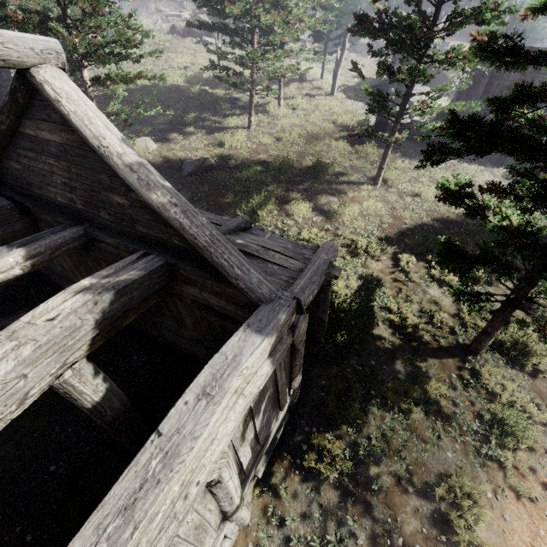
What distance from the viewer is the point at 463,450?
6.31 meters

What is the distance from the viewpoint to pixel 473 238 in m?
12.6

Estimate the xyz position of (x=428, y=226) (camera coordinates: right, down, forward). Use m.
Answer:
(7.36, -2.25, 12.98)

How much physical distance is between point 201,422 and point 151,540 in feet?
2.97

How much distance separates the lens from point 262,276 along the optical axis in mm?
4145

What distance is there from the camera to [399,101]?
2756 centimetres

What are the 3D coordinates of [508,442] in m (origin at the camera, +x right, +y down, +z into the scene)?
(5.47, 3.93, 6.38)

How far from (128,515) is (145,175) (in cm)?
393

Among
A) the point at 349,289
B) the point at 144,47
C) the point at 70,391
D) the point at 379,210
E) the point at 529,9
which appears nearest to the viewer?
the point at 70,391

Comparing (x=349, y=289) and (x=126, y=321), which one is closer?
(x=126, y=321)

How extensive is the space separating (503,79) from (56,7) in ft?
83.5

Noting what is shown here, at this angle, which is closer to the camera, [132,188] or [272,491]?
[132,188]

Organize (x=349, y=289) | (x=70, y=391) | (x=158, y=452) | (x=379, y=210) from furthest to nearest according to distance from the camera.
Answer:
(x=379, y=210)
(x=349, y=289)
(x=70, y=391)
(x=158, y=452)

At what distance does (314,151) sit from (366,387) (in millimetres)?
15663

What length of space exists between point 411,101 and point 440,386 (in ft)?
98.0

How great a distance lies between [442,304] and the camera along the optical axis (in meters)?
9.48

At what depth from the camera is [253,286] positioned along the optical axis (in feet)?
13.2

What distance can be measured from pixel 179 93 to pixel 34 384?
2734 centimetres

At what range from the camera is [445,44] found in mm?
50906

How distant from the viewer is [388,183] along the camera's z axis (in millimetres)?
15734

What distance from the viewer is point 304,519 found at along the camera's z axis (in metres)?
5.48

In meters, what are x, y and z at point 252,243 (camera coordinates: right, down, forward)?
(-0.44, -0.64, 5.76)

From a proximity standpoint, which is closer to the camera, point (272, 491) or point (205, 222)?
point (205, 222)
